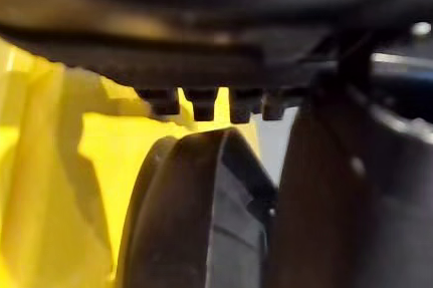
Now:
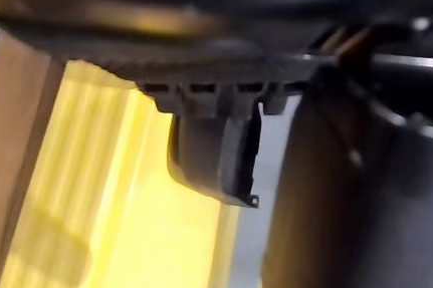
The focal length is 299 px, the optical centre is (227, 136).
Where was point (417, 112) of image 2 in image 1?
on the gripper
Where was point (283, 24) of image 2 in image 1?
on the gripper
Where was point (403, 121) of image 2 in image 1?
on the gripper
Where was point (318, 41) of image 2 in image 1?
on the gripper
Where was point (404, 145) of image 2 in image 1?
on the gripper
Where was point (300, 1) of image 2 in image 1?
on the gripper
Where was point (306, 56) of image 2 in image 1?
on the gripper
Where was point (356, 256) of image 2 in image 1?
on the gripper
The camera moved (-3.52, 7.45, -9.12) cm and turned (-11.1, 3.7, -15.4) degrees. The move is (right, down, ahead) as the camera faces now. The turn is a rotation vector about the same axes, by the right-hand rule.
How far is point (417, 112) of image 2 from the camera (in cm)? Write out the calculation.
Same point in image 1: it moves with the camera, so can't triangulate
Estimated depth ≈ 5.6 cm
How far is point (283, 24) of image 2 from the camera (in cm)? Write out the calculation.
Same point in image 1: it moves with the camera, so can't triangulate
Estimated depth ≈ 4.7 cm
